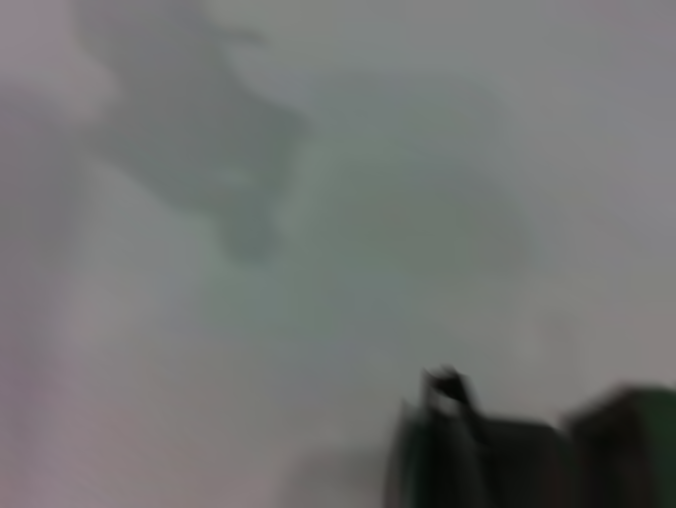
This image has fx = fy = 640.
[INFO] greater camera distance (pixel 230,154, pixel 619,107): pixel 619,107
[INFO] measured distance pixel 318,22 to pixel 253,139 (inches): 3.3
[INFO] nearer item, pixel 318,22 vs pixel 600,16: pixel 318,22
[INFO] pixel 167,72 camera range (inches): 10.3
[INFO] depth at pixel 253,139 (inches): 10.4
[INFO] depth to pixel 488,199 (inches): 11.8
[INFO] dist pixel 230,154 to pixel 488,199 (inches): 4.8
